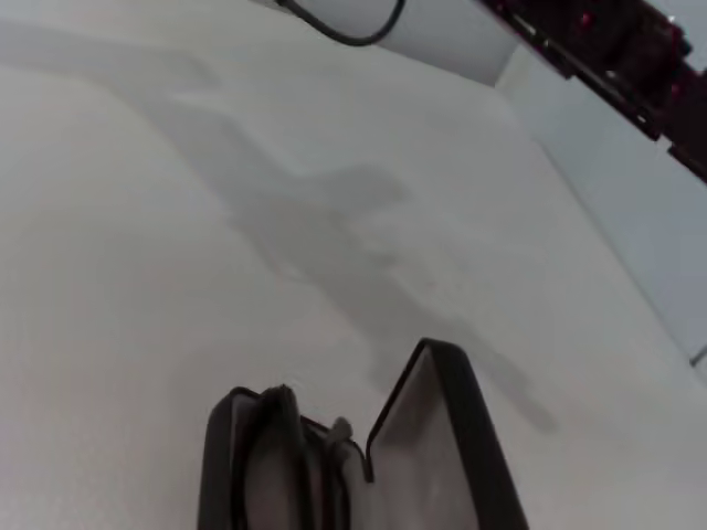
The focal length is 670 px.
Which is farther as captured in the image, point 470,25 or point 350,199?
point 470,25

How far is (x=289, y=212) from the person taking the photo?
1.336 feet

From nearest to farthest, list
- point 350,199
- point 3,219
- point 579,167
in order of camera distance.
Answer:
point 3,219 < point 350,199 < point 579,167

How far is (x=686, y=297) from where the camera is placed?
499 millimetres

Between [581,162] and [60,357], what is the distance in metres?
0.479

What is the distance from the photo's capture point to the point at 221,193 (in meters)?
0.392

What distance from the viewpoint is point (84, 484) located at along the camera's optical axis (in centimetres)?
24.2

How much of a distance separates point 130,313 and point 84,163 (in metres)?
0.104

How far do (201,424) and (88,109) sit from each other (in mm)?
216

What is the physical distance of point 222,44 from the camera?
52.7 centimetres

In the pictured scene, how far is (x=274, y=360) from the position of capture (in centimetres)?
32.0

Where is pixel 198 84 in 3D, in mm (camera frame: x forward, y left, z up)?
(467, 113, 127)

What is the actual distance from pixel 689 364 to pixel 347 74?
36.1 cm

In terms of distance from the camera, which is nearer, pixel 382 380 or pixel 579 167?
pixel 382 380

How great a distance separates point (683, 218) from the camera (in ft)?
1.672

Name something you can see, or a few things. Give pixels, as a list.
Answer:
- glasses (291, 452)
- black cable (356, 42)
- open case (447, 436)

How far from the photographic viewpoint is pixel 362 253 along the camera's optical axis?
40.9 cm

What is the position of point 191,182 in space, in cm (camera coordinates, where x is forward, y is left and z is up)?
(38.7, 9.8, 4.9)
